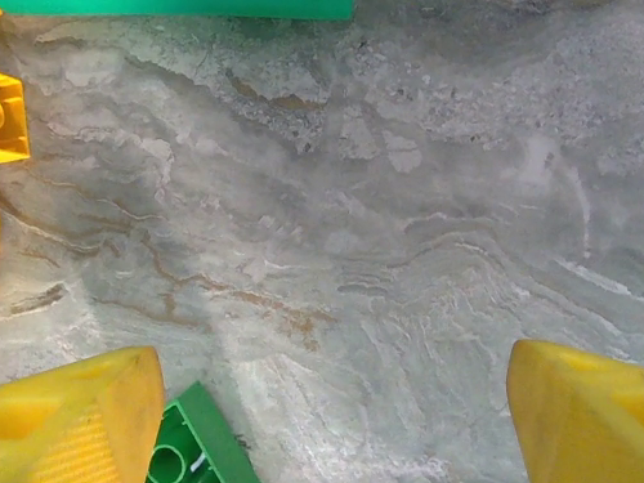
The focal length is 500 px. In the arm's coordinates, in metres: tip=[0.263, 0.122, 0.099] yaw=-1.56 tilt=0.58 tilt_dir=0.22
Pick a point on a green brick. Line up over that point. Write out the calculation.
Green brick: pixel (200, 448)
Where the gripper would land: (367, 307)
Error right in the image ≈ -0.057 m
Error up in the image ≈ -0.045 m
Image right, in the arm's axes = (cos(yaw), sin(yaw)) = (cos(-1.56), sin(-1.56)) = (0.011, -1.000)
Image up, in the arm's axes = (-sin(yaw), cos(yaw)) = (1.000, 0.011)
Move = error right * image right + error up * image up = -0.057 * (0.011, -1.000) + (-0.045) * (1.000, 0.011) = (-0.046, 0.057) m
Target = tip + move = (0.263, 0.122) + (-0.046, 0.057) = (0.217, 0.179) m
Length of the move = sqrt((-0.046)^2 + 0.057^2) = 0.073 m
Lined up already (within 0.02 m)? 0.073 >= 0.02, so no
